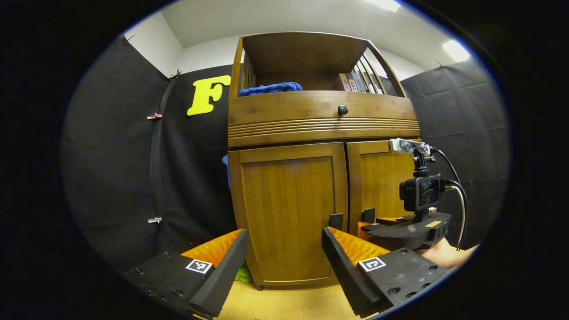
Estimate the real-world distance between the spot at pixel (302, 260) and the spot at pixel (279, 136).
38.8 cm
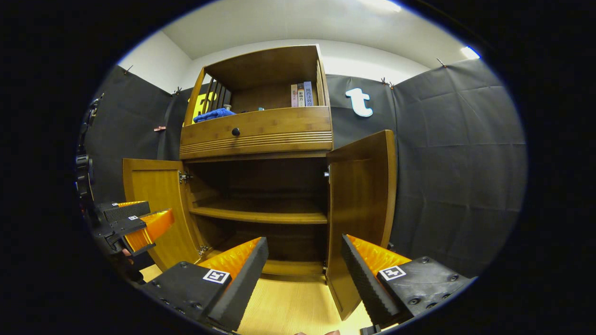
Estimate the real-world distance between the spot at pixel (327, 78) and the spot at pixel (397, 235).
151.9 cm
